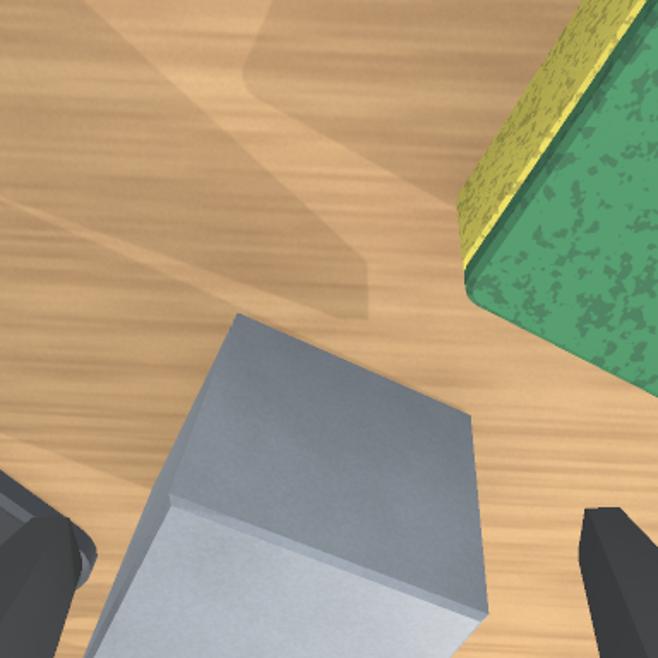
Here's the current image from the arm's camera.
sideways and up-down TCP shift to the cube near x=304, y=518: left by 0.1 in; up by 0.4 in
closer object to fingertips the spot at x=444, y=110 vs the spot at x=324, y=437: the spot at x=324, y=437
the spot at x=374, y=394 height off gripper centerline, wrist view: up by 0.2 in
